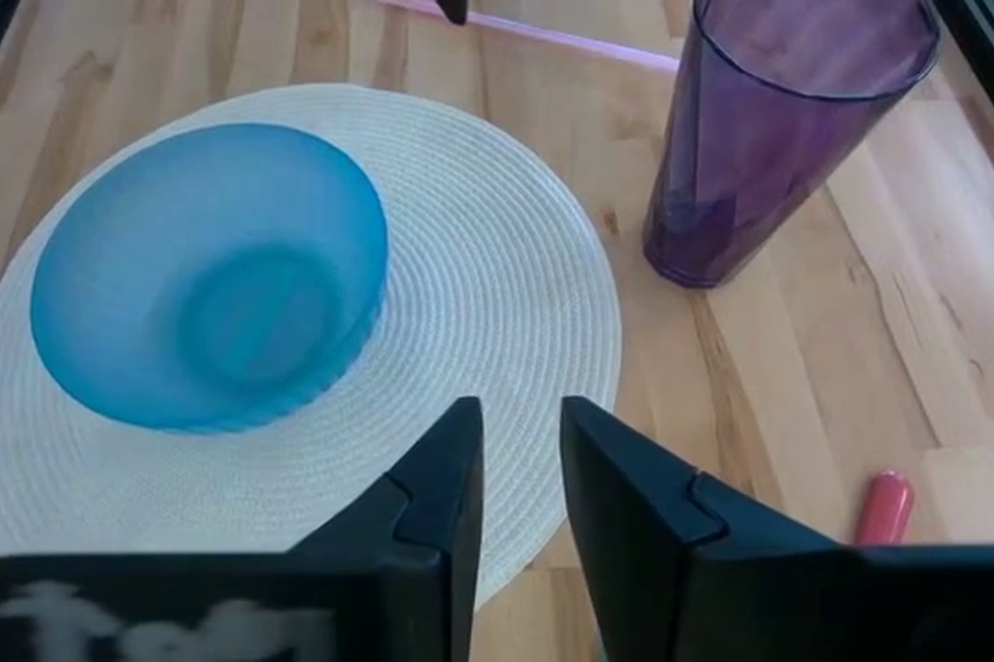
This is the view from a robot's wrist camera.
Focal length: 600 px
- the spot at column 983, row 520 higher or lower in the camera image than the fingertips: lower
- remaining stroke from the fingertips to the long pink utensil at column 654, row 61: 38.1 centimeters
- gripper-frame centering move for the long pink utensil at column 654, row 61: right 11.8 centimeters and up 8.5 centimeters
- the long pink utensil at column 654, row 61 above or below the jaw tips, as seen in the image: above
